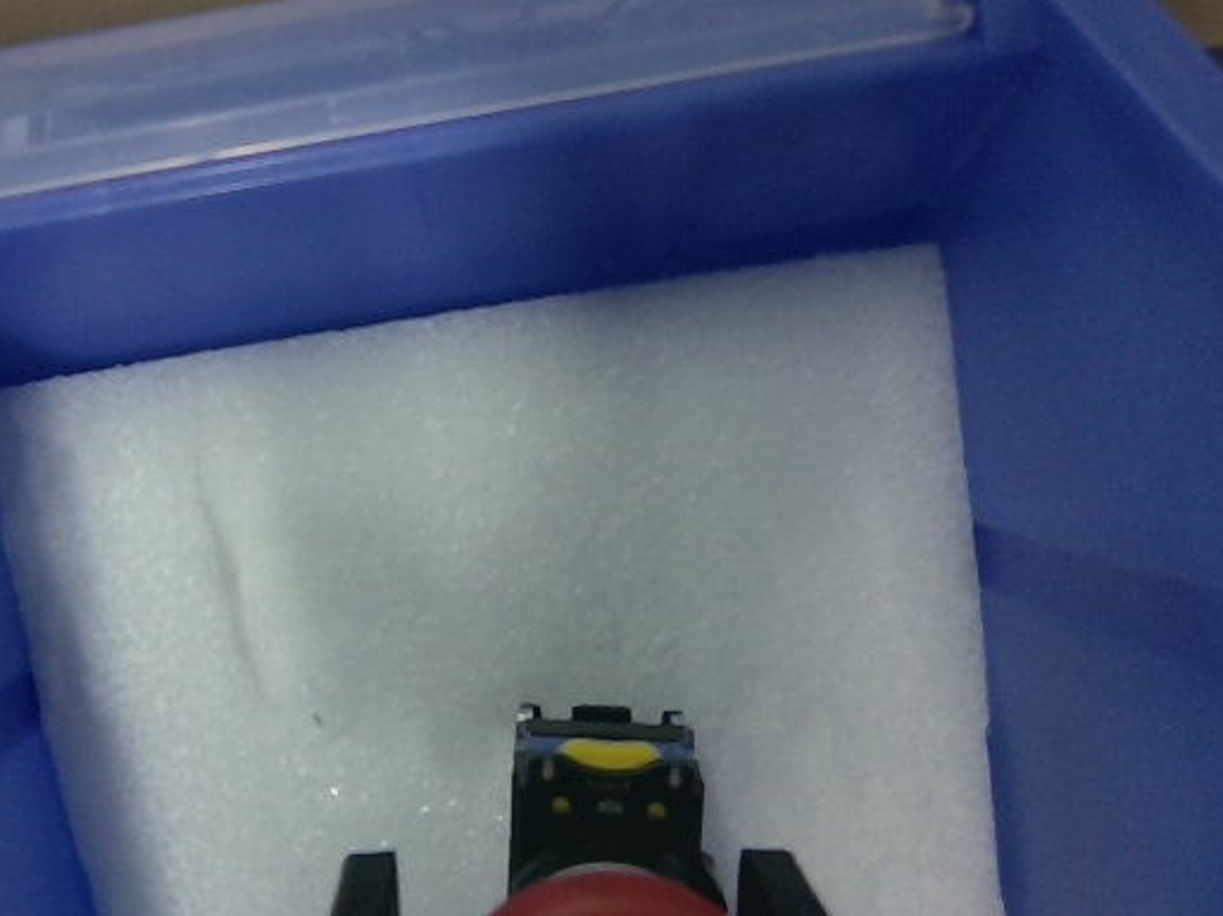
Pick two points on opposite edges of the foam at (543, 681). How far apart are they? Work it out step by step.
True span ~ 16.6 cm
Opposite edges: (51, 738), (978, 631)
Apparent span = sqrt((978 - 51)**2 + (738 - 631)**2) = 933 px
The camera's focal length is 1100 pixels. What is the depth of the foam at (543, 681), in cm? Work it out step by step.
Distance = focal length * true span / apparent span = 1100 * 16.6 / 933 = 19.6 cm
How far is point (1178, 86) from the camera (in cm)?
13.2
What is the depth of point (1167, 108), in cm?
13.1
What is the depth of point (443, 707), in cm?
19.5
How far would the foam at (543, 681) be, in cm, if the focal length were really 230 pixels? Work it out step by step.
Distance = focal length * true span / apparent span = 230 * 16.6 / 933 = 4.1 cm
